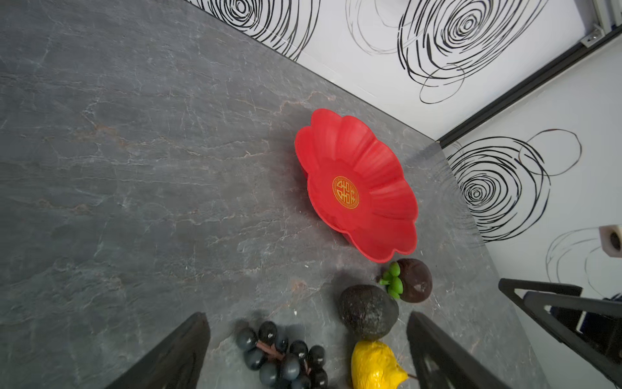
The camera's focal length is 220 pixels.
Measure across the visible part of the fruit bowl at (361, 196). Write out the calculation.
Actual span ≈ 24.1 cm
Opposite edges: (322, 109), (390, 259)
Span in pixels = √((390 − 322)² + (259 − 109)²) = 165 px
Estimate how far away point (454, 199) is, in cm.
64.1
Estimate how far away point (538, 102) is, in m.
0.62
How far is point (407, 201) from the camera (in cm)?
40.2
